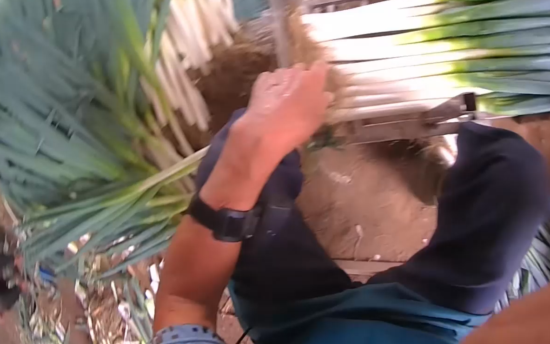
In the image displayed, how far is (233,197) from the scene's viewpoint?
27.5 cm

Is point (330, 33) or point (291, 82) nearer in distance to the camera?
point (291, 82)

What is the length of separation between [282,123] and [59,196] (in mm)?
840

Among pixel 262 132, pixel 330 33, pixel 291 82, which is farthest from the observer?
pixel 330 33

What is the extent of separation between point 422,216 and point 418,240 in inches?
2.76

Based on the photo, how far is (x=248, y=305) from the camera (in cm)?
40.3

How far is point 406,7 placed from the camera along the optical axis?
473mm

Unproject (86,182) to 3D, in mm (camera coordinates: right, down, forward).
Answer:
(-568, 42, 731)

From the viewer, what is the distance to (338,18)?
20.98 inches

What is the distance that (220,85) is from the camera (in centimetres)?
79.8

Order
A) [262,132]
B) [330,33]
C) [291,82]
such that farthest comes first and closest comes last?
[330,33]
[291,82]
[262,132]

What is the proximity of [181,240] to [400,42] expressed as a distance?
521 millimetres

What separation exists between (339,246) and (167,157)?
578mm

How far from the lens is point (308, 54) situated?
51.3cm

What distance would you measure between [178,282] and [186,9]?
76.1cm

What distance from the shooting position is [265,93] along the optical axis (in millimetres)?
302

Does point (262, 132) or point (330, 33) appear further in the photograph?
point (330, 33)

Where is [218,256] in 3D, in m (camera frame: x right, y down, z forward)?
(-0.060, 0.091, 0.293)

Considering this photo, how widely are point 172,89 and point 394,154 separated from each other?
647 millimetres

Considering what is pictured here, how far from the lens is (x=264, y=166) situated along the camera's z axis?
0.277 m

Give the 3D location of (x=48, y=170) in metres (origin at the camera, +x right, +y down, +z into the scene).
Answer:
(-0.689, 0.012, 0.673)

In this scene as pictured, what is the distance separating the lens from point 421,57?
18.88 inches
